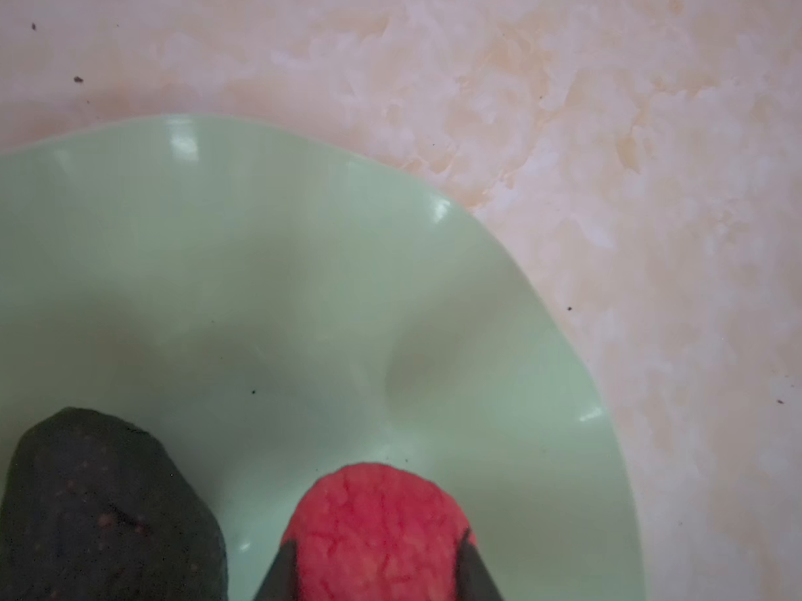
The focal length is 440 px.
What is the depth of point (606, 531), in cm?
12.7
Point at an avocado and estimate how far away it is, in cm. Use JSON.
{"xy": [103, 557], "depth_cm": 10.9}
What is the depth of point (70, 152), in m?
0.109
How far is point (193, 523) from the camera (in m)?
0.125
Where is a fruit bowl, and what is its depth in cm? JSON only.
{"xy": [183, 230], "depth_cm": 12.7}
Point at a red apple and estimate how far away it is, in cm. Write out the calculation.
Location: (376, 578)
Edges: (298, 587), (456, 587)
Span in pixels = 456 - 298 = 158 px
Real span: about 3.0 cm
Distance = focal length * real span / span in pixels = 440 * 3.0 / 158 = 8.4 cm
